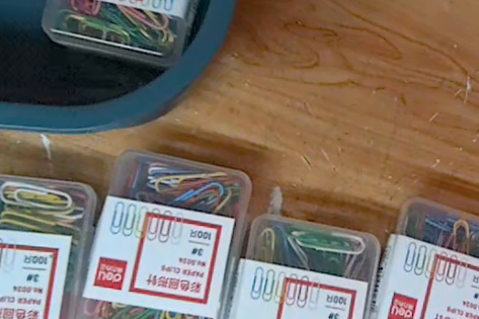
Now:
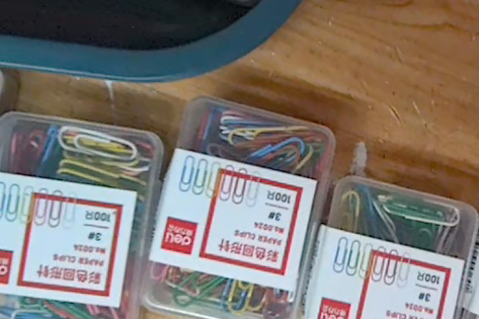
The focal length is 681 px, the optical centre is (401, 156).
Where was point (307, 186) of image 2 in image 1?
[226, 224]
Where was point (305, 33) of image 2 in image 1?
[224, 94]
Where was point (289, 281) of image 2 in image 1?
[211, 309]
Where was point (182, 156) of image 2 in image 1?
[113, 202]
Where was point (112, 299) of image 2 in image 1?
out of view
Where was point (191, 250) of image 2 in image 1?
[122, 286]
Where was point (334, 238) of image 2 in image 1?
[251, 268]
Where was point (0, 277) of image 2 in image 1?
out of view
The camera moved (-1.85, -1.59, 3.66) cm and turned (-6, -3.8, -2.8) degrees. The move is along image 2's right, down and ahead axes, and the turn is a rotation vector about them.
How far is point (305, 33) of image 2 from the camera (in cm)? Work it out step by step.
In image 1: (224, 94)
Lens distortion: small, but non-square pixels can throw off triangulation
Estimated depth ≈ 25.8 cm
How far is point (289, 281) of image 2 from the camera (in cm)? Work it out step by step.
In image 1: (211, 309)
Lens distortion: small, but non-square pixels can throw off triangulation
Estimated depth ≈ 22.7 cm
